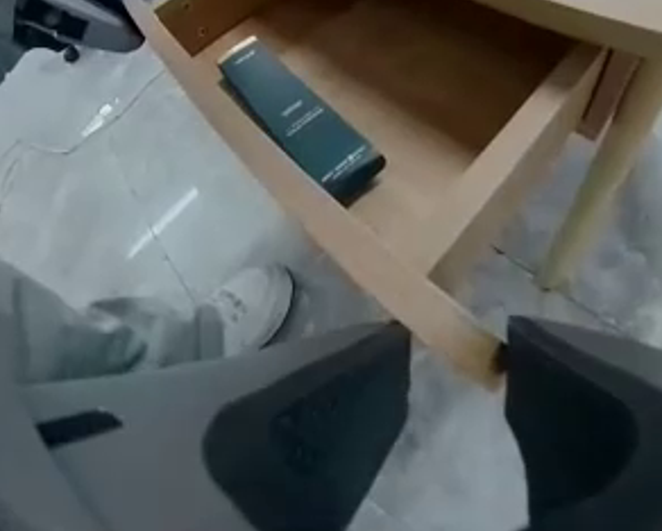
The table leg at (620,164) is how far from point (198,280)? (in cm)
It's about 67.0 cm.
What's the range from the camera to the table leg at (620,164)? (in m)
Roughly 0.205 m from the viewpoint.
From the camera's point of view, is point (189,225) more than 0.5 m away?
yes
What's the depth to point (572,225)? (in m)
About 0.304 m from the camera.
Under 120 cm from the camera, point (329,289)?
yes
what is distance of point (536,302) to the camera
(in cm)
Estimated at 46.1 cm.
